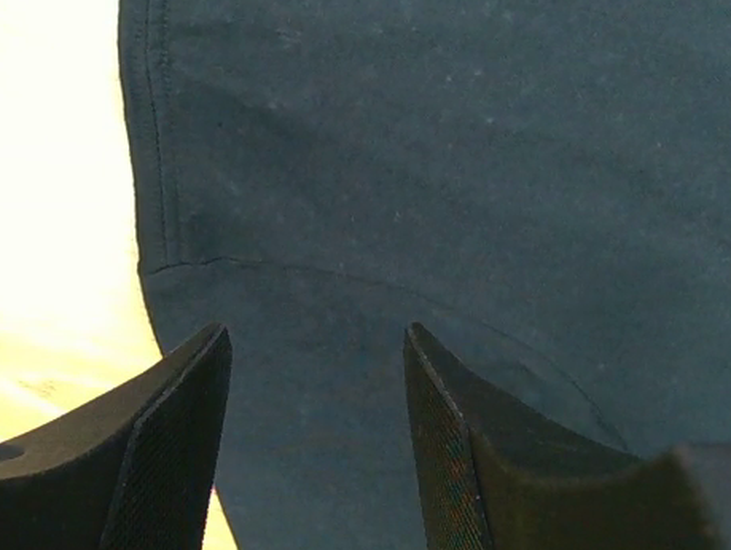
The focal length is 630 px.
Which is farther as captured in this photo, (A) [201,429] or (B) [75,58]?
(B) [75,58]

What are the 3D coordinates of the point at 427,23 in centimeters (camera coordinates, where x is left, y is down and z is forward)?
(-2.0, -8.0, 19.6)

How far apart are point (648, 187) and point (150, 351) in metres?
0.189

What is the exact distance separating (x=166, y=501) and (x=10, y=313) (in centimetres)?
14.1

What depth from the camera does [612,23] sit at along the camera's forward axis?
20.7 centimetres

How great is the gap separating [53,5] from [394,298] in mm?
143

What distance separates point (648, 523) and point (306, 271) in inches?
7.17

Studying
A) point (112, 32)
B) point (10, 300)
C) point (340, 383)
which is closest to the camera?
point (112, 32)

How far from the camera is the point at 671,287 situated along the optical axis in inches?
9.74

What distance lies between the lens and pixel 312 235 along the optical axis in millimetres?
213

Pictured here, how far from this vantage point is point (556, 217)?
22.8 centimetres

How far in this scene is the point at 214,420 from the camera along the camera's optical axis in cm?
13.0

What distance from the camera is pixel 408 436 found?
250 millimetres

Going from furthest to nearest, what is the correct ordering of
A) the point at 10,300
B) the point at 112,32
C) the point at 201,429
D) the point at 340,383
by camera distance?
the point at 340,383 > the point at 10,300 > the point at 112,32 > the point at 201,429

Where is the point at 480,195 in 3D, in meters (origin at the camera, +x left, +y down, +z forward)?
(-0.040, -0.028, 0.219)

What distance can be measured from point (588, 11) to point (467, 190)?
0.069m

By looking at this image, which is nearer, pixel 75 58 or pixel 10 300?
pixel 75 58

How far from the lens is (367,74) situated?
0.650 feet

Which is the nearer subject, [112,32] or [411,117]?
[112,32]

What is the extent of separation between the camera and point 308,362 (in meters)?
0.230

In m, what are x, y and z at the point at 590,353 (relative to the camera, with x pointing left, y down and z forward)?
(-0.089, 0.031, 0.251)

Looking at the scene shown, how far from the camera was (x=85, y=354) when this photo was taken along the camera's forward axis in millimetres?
213

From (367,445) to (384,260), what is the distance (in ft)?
0.253
